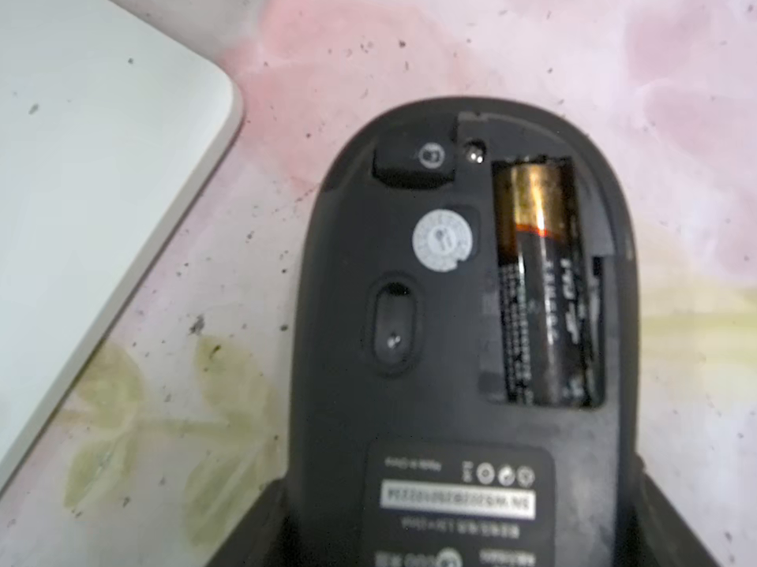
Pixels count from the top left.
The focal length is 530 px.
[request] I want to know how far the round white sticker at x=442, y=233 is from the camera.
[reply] 9.4 cm.
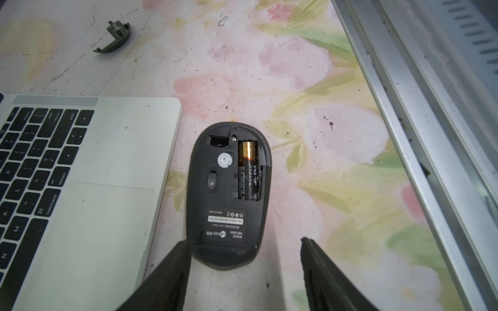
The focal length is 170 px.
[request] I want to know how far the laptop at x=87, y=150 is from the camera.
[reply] 16.4 cm.
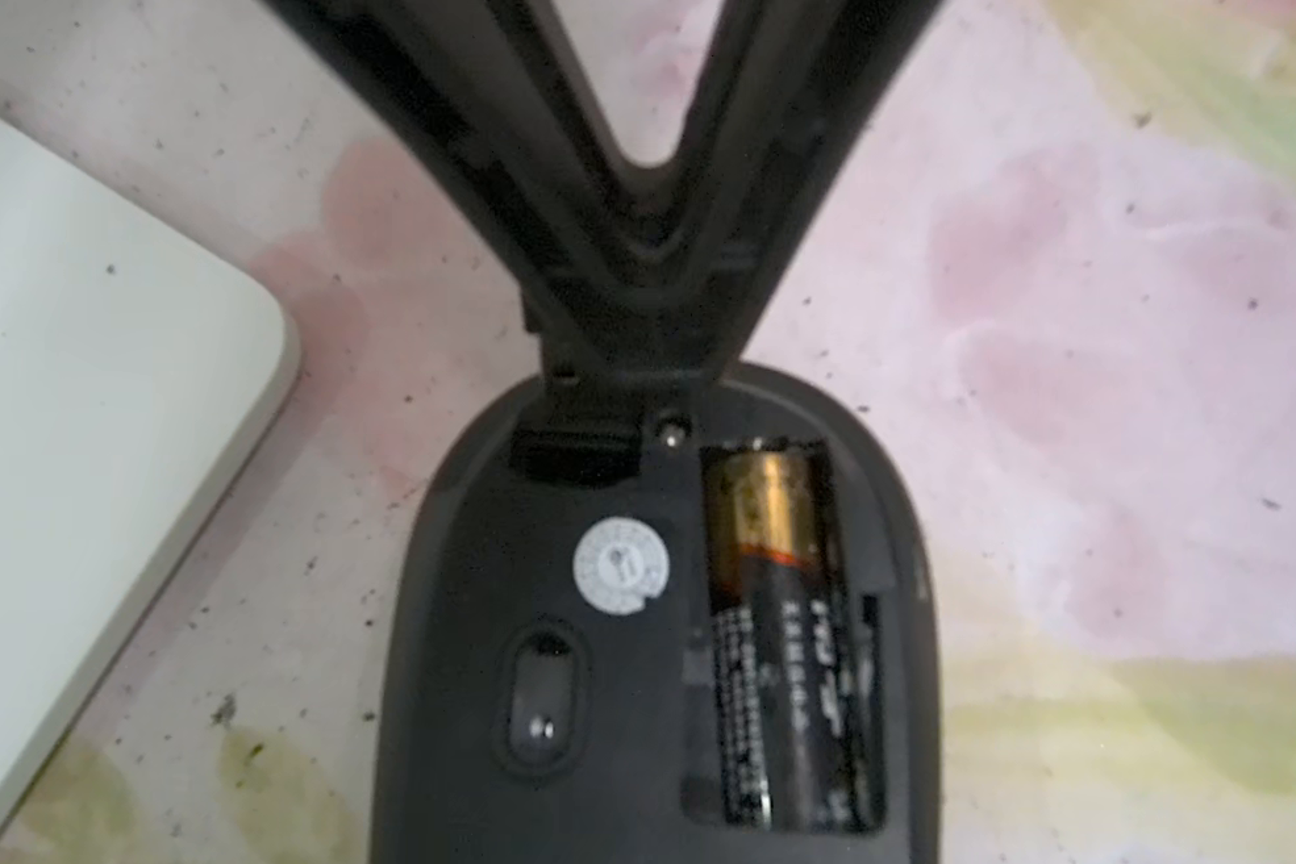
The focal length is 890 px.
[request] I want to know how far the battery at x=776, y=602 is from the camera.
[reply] 9.4 cm.
